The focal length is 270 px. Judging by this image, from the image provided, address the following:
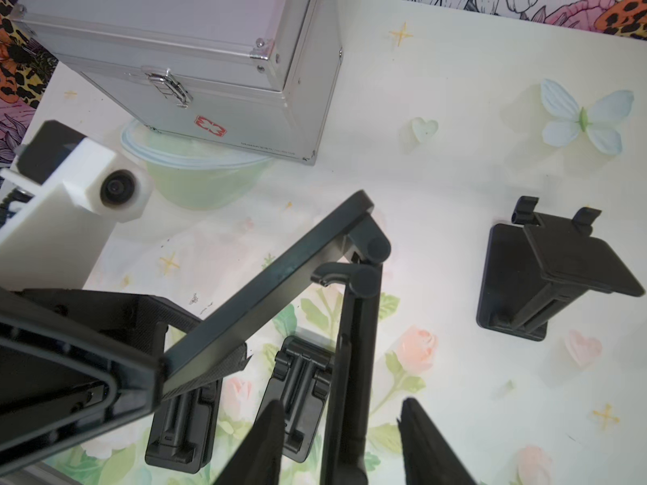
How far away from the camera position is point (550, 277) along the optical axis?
193 mm

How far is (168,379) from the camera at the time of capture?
0.10 meters

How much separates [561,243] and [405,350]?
182mm

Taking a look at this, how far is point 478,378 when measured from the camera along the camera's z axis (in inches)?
11.35

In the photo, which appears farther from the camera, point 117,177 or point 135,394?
point 117,177

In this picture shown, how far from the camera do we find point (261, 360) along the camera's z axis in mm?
332

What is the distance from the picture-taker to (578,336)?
0.910ft

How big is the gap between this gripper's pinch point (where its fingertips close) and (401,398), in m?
0.25

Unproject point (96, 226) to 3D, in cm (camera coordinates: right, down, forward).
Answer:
(-12.1, -0.7, 15.5)

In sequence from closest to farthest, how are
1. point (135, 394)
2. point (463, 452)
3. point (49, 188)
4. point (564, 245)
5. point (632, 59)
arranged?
point (135, 394)
point (49, 188)
point (564, 245)
point (463, 452)
point (632, 59)

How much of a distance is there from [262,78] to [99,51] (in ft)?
0.50

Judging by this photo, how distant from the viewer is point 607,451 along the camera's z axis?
254 mm

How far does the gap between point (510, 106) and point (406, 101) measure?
132 mm

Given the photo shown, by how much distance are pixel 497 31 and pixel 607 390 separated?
425mm

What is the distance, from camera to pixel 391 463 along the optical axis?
11.37 inches

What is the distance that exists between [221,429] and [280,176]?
11.81 inches

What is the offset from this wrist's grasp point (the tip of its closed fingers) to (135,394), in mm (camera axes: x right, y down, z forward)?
(-74, -4, 7)

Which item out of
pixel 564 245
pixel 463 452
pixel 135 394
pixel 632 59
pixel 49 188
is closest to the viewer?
pixel 135 394

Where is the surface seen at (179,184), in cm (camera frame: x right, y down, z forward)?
(-19.7, -7.4, 39.3)

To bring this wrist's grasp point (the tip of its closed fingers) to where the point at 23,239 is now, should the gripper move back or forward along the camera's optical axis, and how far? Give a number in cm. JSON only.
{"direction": "forward", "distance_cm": 3.5}

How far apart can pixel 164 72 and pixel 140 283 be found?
0.809ft

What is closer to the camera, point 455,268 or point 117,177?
point 117,177

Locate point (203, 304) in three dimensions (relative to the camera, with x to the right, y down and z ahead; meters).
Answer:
(-0.152, 0.075, 0.357)

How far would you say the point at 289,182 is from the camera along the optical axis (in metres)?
0.37

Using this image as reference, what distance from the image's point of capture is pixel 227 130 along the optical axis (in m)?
0.34

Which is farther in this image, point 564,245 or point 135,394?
point 564,245

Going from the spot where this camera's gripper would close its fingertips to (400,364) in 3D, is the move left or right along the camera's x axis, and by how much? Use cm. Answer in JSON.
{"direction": "right", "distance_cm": 8.3}
